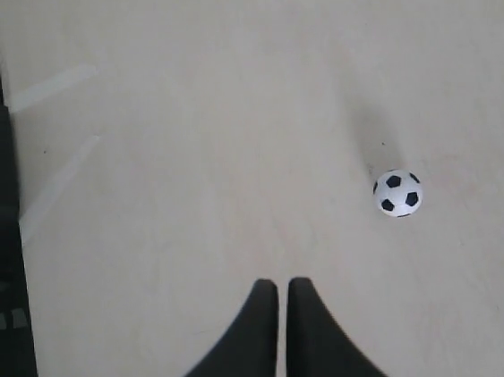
Q1. What's the distance from the claw tips to the ball at 398,194?
A1. Approx. 20.9 centimetres

